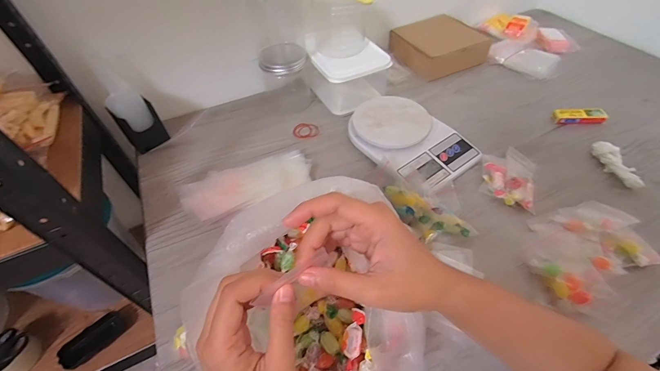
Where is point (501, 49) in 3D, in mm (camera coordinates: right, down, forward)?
(393, -312, 726)

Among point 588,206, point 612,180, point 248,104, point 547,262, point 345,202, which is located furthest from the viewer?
point 248,104

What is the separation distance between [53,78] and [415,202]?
1.938 feet

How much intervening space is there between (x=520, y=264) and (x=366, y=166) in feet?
0.83

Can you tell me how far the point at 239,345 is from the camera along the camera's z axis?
0.20m

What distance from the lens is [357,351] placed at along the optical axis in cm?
31.1

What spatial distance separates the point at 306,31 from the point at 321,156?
0.795 feet

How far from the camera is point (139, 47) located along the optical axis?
0.56 meters

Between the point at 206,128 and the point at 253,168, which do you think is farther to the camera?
the point at 206,128

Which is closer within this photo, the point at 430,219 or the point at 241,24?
the point at 430,219

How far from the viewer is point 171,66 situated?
600 mm

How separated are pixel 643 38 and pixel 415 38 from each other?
43.2 centimetres

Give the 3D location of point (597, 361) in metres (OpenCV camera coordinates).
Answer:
(0.217, 0.143, 0.257)

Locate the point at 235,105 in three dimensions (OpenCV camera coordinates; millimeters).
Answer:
(-201, -169, 672)

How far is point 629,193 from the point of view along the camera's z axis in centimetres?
47.4

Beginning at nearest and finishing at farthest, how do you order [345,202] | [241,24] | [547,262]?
1. [345,202]
2. [547,262]
3. [241,24]

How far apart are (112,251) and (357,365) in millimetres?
351

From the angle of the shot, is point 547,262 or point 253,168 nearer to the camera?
point 547,262

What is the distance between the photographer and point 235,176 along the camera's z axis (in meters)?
0.49

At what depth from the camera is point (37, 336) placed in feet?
2.12

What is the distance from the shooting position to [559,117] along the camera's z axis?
576mm

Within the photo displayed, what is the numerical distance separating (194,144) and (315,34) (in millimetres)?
307

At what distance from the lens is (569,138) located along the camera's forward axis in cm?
55.2
